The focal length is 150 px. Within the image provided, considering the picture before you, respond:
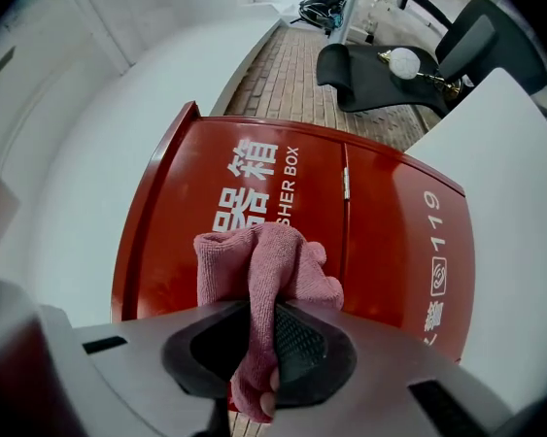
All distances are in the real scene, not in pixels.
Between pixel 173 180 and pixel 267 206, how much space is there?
0.099 meters

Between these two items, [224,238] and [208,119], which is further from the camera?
[208,119]

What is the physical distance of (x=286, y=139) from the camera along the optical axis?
0.491 feet

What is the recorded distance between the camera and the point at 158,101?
481mm

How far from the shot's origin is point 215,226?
11.8 cm

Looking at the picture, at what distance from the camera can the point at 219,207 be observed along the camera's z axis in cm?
12.2

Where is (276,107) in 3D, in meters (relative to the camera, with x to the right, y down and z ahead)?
(0.021, -0.580, 0.658)

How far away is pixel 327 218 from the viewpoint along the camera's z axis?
0.422ft

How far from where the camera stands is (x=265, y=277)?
9.7cm

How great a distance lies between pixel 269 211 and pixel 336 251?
2.68 inches

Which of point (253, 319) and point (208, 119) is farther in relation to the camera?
point (208, 119)

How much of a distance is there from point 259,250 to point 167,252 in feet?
0.272

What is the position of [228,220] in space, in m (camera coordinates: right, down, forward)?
(-0.038, 0.002, 0.120)

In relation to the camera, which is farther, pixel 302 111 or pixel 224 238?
pixel 302 111

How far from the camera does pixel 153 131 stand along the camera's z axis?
435mm

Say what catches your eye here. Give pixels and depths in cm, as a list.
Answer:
- red box (372,231): 12.9 cm
- pink cloth (267,261): 10.0 cm

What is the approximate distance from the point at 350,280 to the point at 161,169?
8.34 inches

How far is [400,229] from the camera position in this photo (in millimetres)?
132
